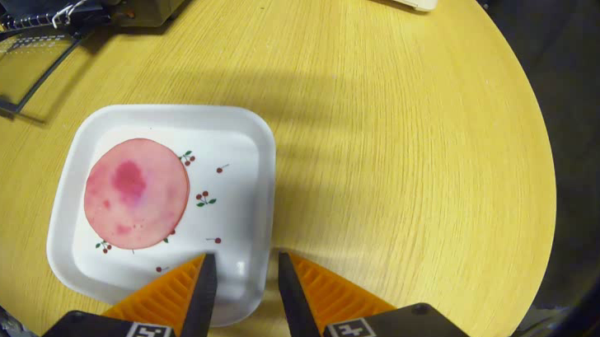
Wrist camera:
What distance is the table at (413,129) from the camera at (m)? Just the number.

0.213

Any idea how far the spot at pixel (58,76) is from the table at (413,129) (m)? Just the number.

0.365

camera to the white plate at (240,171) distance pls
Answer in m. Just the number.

0.181

